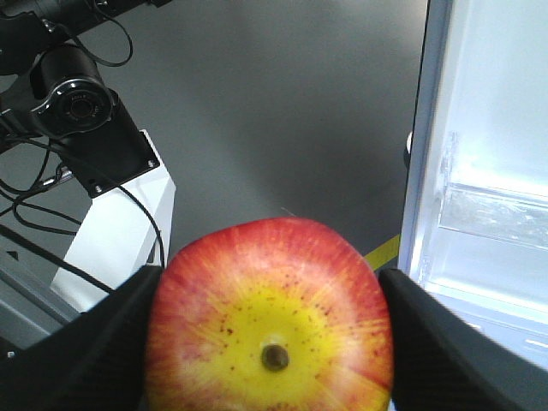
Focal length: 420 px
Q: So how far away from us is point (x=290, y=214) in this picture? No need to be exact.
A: 1419 millimeters
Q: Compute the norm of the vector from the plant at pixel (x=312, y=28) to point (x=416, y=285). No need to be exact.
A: I can't see the plant here.
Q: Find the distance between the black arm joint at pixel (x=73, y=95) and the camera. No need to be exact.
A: 386 millimeters
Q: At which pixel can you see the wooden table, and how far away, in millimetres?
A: There isn't a wooden table in this view.
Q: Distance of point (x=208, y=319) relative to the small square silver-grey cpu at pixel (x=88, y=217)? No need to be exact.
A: No small square silver-grey cpu in view, so I can't say.
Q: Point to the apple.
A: (x=271, y=292)
